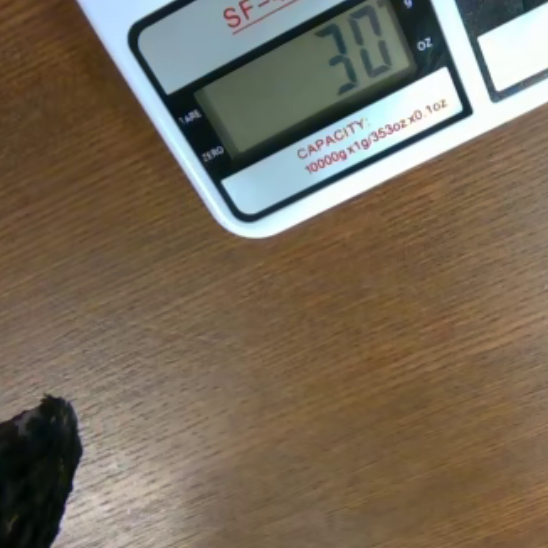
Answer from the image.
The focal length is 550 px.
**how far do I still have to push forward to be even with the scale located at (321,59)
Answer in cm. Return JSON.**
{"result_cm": 6.9}

